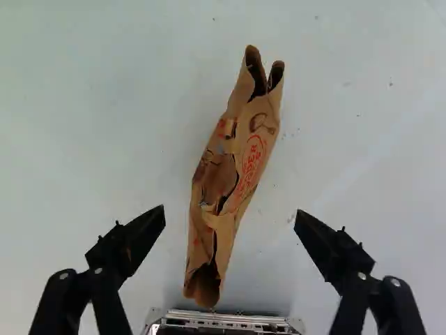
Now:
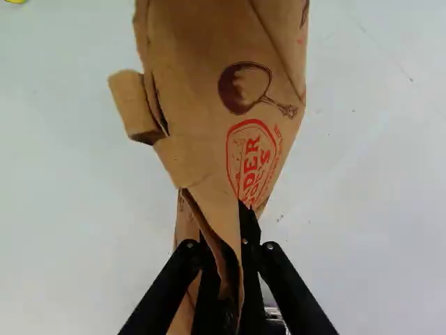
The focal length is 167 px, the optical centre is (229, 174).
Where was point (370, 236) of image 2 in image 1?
[395, 238]
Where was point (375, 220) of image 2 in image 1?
[404, 221]
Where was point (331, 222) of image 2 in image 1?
[351, 223]
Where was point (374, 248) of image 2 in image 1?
[399, 251]
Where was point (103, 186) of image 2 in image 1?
[75, 180]
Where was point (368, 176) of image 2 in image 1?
[402, 168]
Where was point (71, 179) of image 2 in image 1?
[37, 172]
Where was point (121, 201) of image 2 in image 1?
[98, 198]
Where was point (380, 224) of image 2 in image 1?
[408, 225]
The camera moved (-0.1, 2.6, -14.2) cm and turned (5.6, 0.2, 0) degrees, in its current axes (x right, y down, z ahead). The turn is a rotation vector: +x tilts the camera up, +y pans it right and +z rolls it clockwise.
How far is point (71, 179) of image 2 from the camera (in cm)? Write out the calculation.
Same point in image 1: (37, 172)
Lens distortion: too large to triangulate
Depth by eye ≈ 72.3 cm
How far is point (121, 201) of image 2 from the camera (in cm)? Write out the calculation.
Same point in image 1: (98, 198)
Lens distortion: small
With the camera's turn undone = (98, 198) rotated by (-5.6, -0.2, 0) degrees = (95, 215)
Shift in x = 95 − 121 = -26 px
Pixels from centre = 95 − 229 = -134 px
Depth = (focal length × move right − pixels from centre × move ahead) ÷ shift = (167 × (-0.1) − (-134) × (-14.2)) ÷ (-26) = (-16.7 − 1902.8) ÷ (-26) = -1919.5 ÷ (-26) = 73.8 cm
